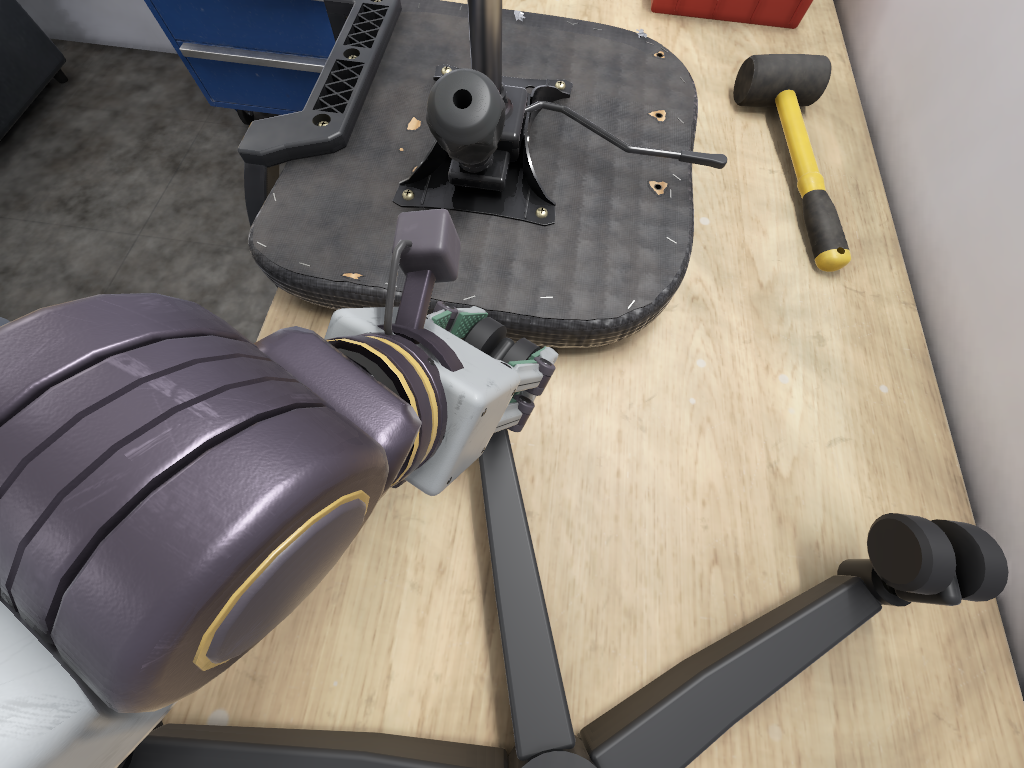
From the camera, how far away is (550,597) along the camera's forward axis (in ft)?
1.16

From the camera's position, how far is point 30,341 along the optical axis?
8.5 cm

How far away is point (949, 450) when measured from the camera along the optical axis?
0.41 metres

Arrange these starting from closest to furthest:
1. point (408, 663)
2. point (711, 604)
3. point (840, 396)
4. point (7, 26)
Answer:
point (408, 663)
point (711, 604)
point (840, 396)
point (7, 26)

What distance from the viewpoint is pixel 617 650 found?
0.34 m

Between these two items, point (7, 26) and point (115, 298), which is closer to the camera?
point (115, 298)

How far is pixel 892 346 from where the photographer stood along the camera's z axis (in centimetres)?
45.4

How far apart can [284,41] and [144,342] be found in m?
1.81

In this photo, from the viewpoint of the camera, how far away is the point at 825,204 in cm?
49.0

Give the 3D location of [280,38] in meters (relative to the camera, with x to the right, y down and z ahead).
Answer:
(-0.744, -1.110, 1.372)

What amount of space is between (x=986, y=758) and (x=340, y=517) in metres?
0.52

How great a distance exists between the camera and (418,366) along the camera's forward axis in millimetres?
169

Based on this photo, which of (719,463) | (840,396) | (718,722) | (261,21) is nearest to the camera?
(718,722)

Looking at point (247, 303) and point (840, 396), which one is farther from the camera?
point (247, 303)

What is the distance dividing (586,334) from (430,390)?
0.25m

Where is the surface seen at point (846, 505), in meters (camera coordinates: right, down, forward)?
(0.305, 0.111, 0.389)

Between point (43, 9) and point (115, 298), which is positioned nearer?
point (115, 298)

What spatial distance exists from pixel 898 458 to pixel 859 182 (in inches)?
14.29

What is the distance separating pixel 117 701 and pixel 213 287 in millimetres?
1739

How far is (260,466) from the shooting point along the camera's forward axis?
8.4 centimetres

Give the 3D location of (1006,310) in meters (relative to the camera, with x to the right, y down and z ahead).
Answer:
(0.450, -0.067, 0.389)

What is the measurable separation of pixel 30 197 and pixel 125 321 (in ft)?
7.79

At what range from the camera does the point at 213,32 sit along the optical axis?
4.533ft
